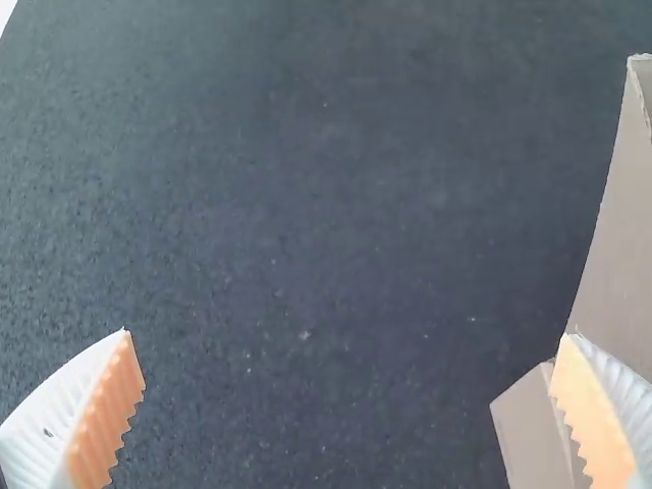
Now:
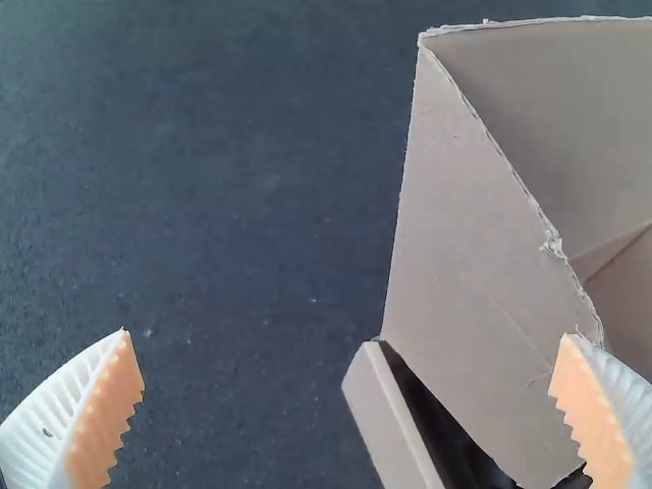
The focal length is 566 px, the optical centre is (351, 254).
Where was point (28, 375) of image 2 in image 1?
[163, 363]
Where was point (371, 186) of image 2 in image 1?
[533, 214]
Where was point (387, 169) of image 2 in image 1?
[548, 199]
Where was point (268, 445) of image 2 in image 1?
[413, 456]
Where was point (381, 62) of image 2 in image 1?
[543, 93]
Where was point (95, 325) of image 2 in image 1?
[247, 321]
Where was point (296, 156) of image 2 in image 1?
[464, 176]
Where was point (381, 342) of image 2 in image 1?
[554, 365]
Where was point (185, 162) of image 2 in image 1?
[354, 168]
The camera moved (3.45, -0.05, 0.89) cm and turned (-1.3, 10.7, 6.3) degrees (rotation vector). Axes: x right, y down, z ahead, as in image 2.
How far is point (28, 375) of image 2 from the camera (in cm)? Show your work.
In image 1: (163, 363)
Lens distortion: too large to triangulate
Depth by eye ≈ 26.7 cm
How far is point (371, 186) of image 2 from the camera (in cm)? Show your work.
In image 1: (533, 214)
Lens distortion: too large to triangulate
Depth by eye ≈ 35.1 cm
